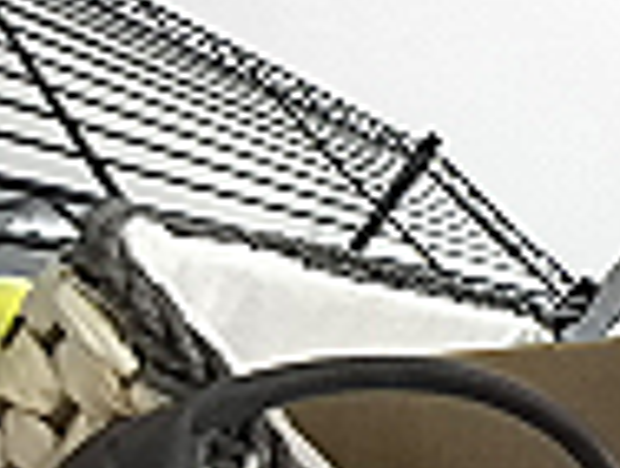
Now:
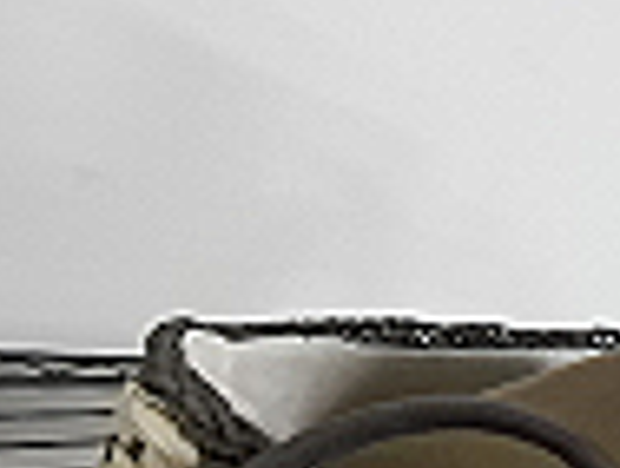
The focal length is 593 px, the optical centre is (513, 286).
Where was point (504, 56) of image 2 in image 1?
out of view
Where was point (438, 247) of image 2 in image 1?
[400, 13]
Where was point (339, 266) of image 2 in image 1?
[298, 4]
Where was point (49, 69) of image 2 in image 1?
out of view
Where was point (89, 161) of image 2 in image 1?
out of view
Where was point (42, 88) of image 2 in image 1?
out of view
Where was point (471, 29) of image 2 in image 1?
out of view
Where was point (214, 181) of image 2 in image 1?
out of view
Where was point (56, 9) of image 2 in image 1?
out of view
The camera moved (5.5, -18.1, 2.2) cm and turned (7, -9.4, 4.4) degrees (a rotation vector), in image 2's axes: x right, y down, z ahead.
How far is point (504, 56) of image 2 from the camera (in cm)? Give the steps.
Match in image 1: out of view, so can't triangulate
Depth by eye: about 67.1 cm
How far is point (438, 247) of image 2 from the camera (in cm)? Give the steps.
Match in image 1: (400, 13)
Lens distortion: small
Corrected for the turn = (400, 13) rotated by (-7, 9.4, -4.4) degrees = (485, 106)
Parallax in y = 106 - 247 = -141 px
Pixels from centre = 106 - 286 = -180 px
Depth = (focal length * move down - pixels from centre * move ahead) / parallax = (593 * (-18.1) - (-180) * 2.2) / (-141) = (-10733.3 - (-396)) / (-141) = -10337.3 / (-141) = 73.3 cm
